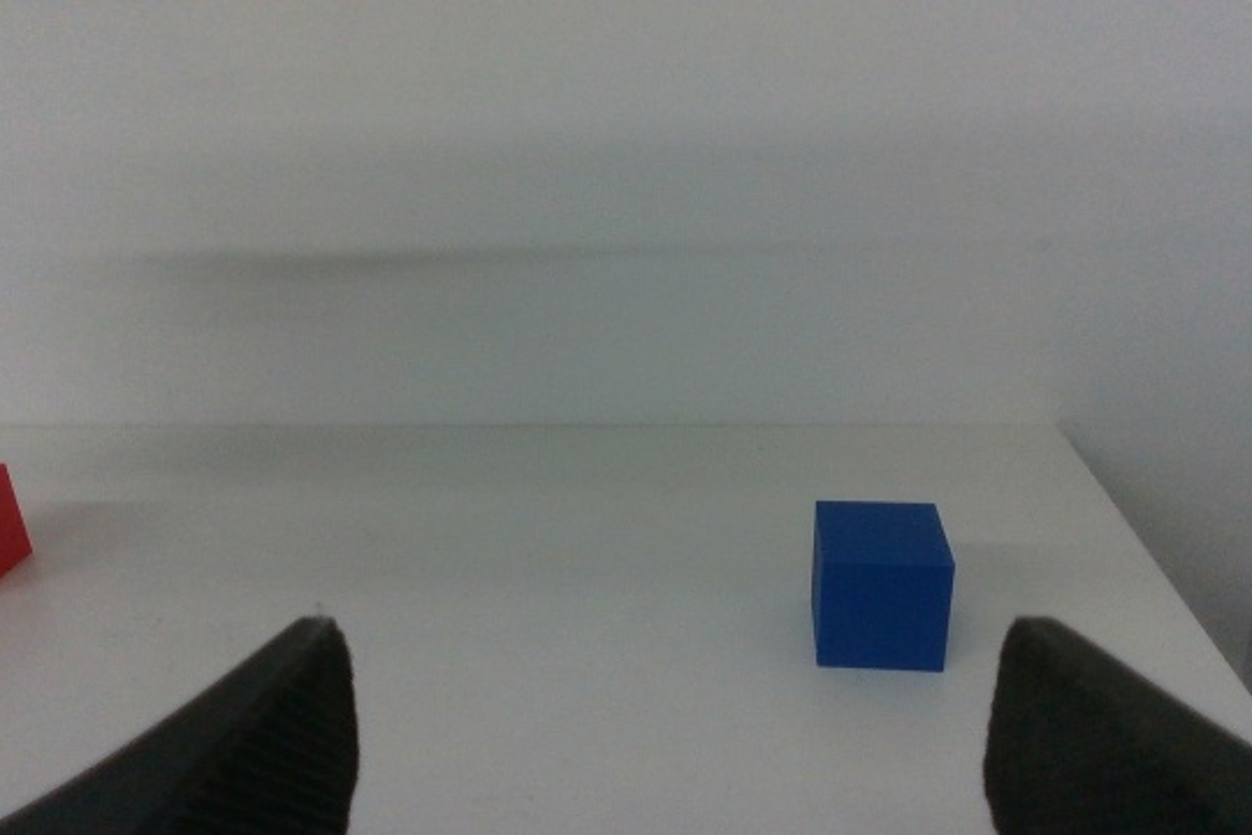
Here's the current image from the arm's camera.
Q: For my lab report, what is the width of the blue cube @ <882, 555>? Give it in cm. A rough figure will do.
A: 5 cm
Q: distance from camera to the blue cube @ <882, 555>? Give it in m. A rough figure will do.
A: 0.41 m
